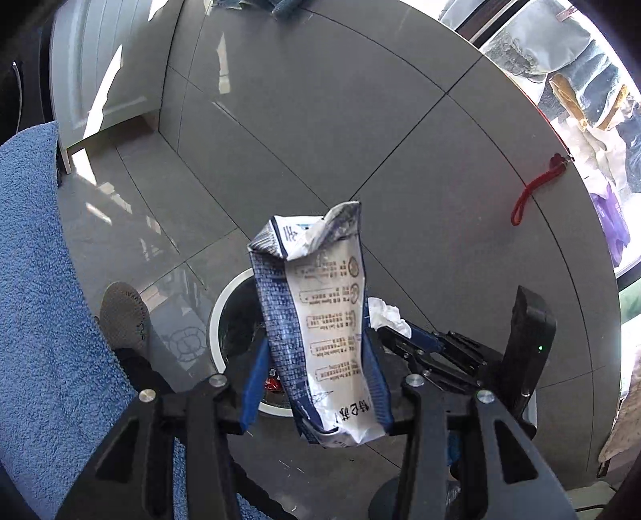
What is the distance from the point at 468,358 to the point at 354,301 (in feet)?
0.53

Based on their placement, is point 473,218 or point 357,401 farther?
point 473,218

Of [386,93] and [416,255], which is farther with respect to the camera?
[416,255]

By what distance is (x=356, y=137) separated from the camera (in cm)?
34.6

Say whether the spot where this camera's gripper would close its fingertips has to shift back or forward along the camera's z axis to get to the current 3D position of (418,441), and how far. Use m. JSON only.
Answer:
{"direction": "back", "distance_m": 0.080}

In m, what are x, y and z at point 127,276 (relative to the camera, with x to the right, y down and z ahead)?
(-0.495, 0.017, 0.505)

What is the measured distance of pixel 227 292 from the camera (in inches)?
13.86

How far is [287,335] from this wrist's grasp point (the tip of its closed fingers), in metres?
0.02

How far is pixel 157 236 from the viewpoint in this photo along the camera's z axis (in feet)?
1.93

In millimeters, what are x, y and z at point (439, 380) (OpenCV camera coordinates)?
(93, 85, 158)

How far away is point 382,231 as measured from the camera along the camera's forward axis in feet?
1.39

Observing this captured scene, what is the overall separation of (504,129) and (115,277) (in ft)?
2.75

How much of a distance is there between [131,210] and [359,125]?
2.195 feet

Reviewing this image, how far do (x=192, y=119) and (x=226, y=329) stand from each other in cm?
61.9

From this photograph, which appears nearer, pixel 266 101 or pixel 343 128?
pixel 343 128

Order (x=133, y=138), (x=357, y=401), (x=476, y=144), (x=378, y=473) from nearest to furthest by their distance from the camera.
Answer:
(x=357, y=401) < (x=476, y=144) < (x=378, y=473) < (x=133, y=138)

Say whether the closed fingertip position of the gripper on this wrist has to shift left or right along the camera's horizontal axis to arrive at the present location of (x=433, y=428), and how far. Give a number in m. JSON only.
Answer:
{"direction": "right", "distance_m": 0.033}

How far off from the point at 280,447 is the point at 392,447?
14.87 inches

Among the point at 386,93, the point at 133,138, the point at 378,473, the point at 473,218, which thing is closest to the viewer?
the point at 386,93

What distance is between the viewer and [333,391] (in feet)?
0.38

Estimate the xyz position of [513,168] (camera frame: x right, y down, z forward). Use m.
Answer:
(0.254, -0.131, 0.224)

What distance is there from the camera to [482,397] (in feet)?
0.21

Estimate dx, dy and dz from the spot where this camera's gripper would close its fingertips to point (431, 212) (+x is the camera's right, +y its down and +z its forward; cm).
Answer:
(17.6, -12.2, 21.3)

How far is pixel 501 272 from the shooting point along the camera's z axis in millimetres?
312

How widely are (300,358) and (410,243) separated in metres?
0.34

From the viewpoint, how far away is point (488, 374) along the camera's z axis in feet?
0.55

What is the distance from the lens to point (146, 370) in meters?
0.36
